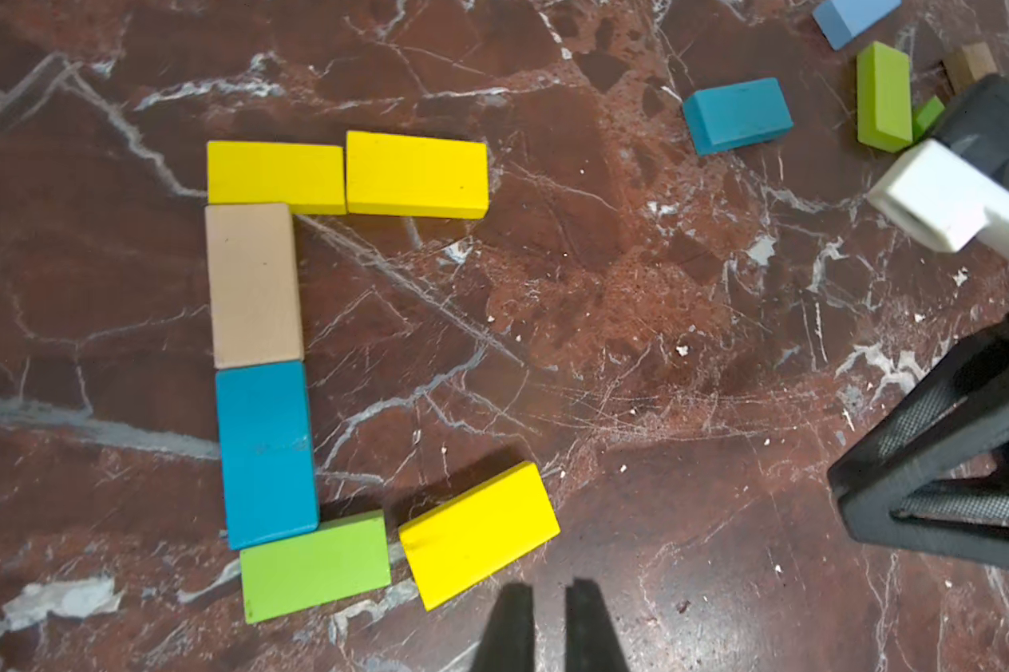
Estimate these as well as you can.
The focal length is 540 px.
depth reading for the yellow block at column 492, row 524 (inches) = 8.7
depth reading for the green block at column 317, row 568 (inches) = 7.8
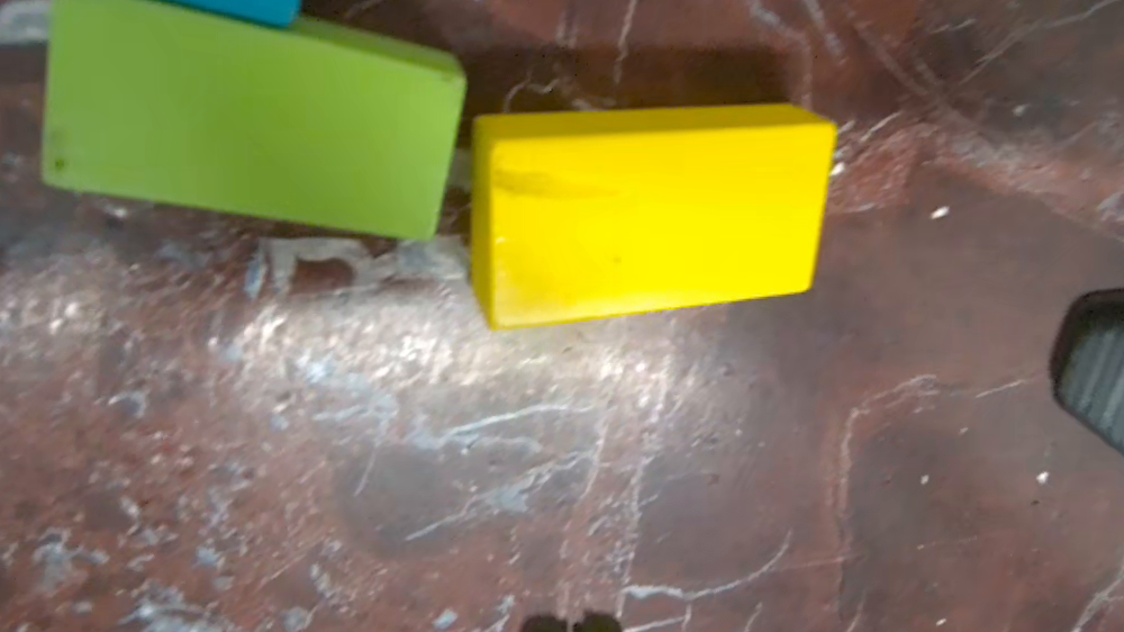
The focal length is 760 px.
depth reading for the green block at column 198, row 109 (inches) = 3.8
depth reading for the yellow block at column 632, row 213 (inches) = 4.7
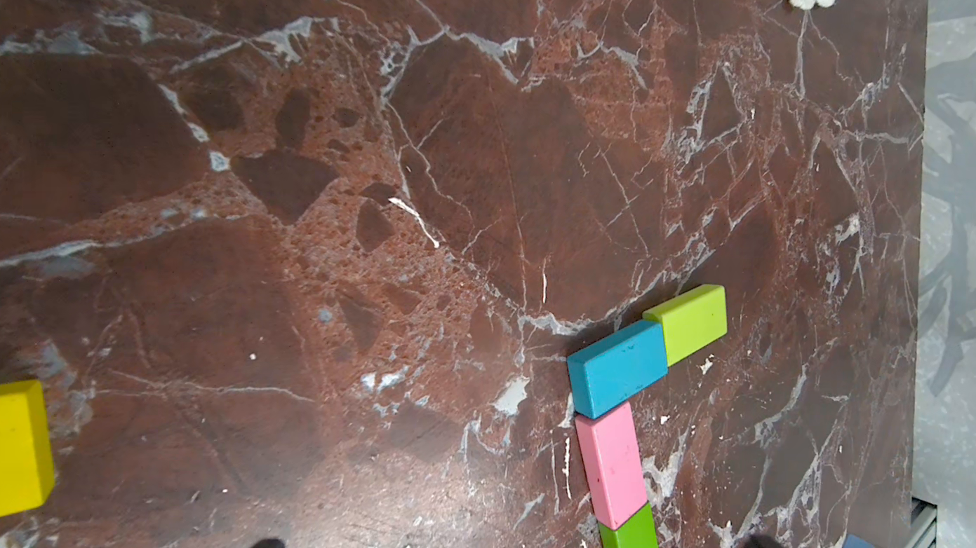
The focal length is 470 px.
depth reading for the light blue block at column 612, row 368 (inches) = 9.7
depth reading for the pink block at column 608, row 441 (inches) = 9.8
